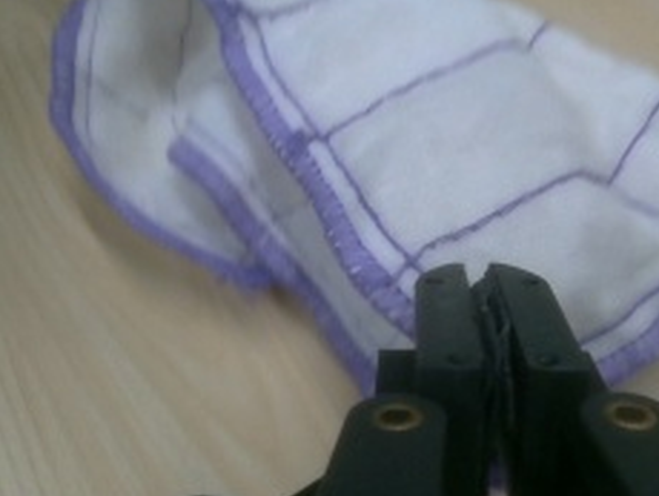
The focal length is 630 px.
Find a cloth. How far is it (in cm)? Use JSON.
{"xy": [330, 118], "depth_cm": 14.2}
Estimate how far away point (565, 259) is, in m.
0.127
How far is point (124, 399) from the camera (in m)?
0.159
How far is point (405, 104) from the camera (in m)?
0.146
